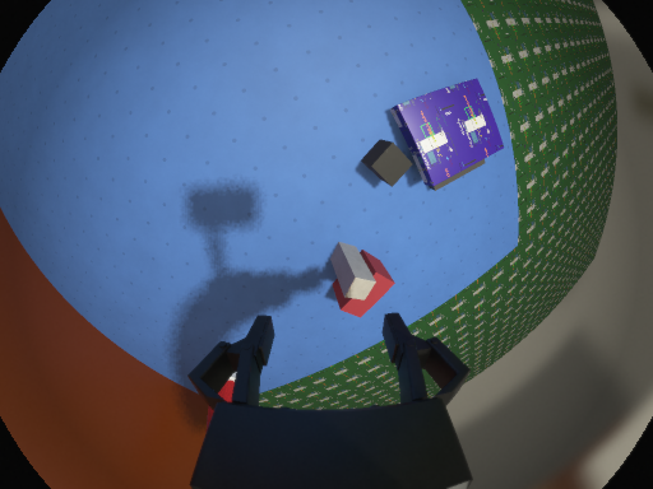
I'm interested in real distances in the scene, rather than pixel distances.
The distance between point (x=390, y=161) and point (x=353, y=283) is 12.3 cm.
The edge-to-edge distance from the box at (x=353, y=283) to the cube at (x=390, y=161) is 8.7 cm.
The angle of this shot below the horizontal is 58 deg.
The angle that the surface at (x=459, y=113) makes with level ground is 13 deg.
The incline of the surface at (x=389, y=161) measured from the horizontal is 0 deg.
